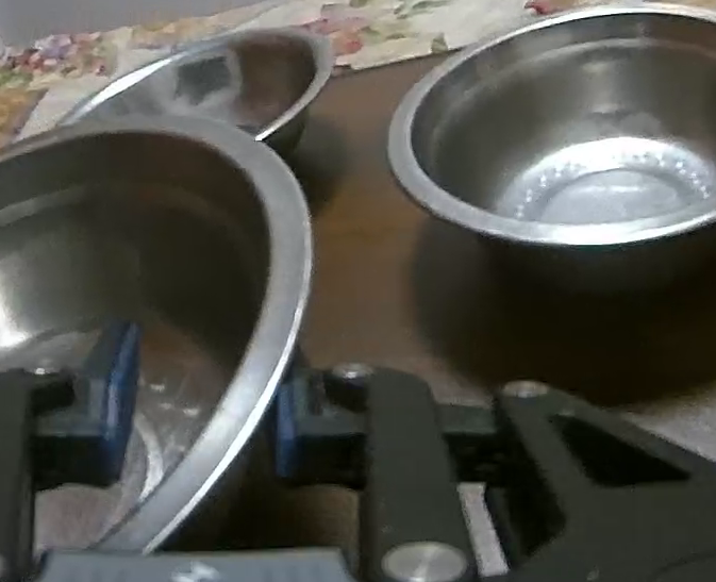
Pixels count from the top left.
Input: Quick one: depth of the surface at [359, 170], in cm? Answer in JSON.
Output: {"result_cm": 30.3}
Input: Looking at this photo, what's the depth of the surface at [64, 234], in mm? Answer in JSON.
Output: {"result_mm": 199}
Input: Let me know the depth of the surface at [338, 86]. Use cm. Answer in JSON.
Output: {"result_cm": 36.4}
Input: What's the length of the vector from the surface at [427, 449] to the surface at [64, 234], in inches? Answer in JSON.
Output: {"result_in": 5.7}
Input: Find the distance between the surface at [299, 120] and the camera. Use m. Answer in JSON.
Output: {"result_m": 0.277}
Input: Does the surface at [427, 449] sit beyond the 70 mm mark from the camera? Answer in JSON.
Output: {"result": true}
